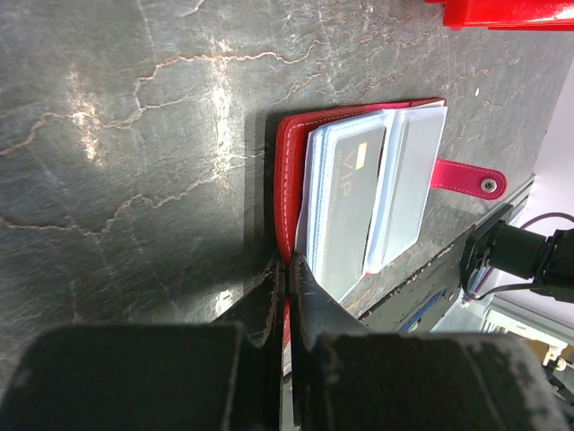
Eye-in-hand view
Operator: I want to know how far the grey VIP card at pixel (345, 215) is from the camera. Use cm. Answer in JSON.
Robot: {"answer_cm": 15.9}
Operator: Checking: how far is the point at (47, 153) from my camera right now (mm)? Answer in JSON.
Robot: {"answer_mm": 77}
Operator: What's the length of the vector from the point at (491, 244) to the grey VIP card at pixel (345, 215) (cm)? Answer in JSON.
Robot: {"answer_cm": 39.0}
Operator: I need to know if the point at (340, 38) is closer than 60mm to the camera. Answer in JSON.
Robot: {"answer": false}
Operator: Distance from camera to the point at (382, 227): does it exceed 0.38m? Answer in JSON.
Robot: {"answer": false}
